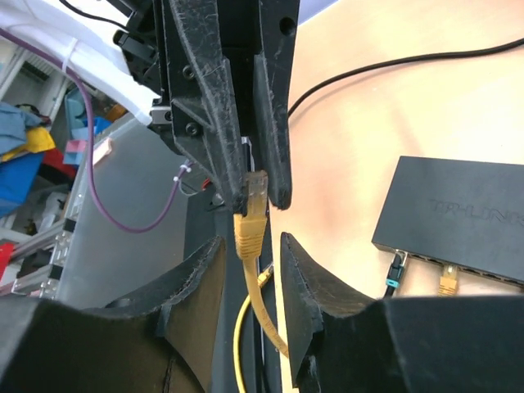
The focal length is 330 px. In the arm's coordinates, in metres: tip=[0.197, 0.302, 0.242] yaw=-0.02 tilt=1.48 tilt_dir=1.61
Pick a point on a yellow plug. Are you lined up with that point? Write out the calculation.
Yellow plug: at (448, 286)
Going straight down, the gripper lands at: (252, 240)
Offset right in the picture ≈ 0.068 m
Offset up in the picture ≈ 0.021 m (measured in the arm's xy plane; from this camera angle, the point appears below the landing spot)
Picture right, in the arm's axes = (cos(yaw), sin(yaw)) = (cos(-0.02), sin(-0.02)) = (1.000, -0.020)
Picture up, in the arm's axes = (-sin(yaw), cos(yaw)) = (0.020, 1.000)
Move = offset right × picture right + offset up × picture up = 0.068 × (1.000, -0.020) + 0.021 × (0.020, 1.000) = (0.068, 0.020) m
New position = tip + move = (0.197, 0.302) + (0.068, 0.020) = (0.265, 0.322) m
Length of the move = √(0.068² + 0.020²) = 0.071 m
Lined up (within 0.02 m)? 0.071 ≥ 0.02, so no
